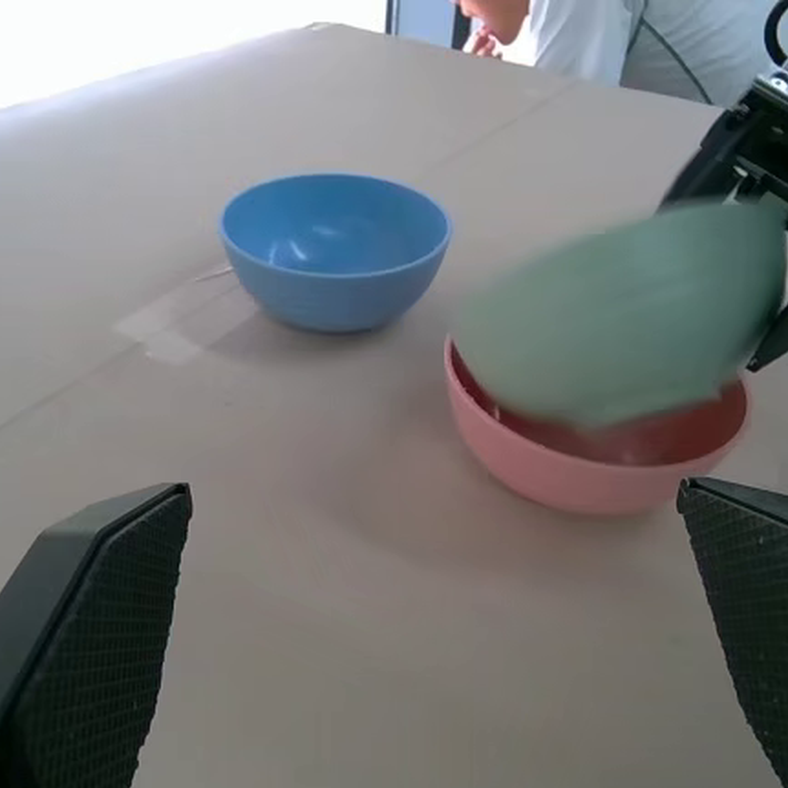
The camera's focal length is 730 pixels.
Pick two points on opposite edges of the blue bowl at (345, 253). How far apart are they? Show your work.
True size ≈ 11.2 cm
Opposite edges: (227, 253), (443, 253)
Size in the image = 443 - 227 = 216 px
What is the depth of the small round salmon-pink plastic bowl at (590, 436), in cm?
28.1
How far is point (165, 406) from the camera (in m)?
0.362
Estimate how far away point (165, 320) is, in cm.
41.7
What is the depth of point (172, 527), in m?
0.096
